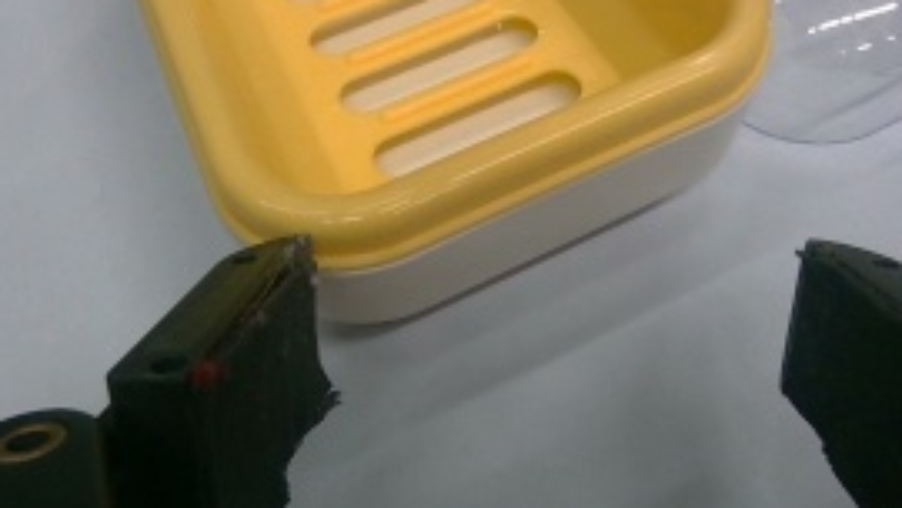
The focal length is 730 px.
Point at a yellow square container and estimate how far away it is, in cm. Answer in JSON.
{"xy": [459, 38], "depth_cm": 15.1}
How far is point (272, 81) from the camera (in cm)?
14.7
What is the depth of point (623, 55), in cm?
14.0
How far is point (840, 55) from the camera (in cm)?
15.7
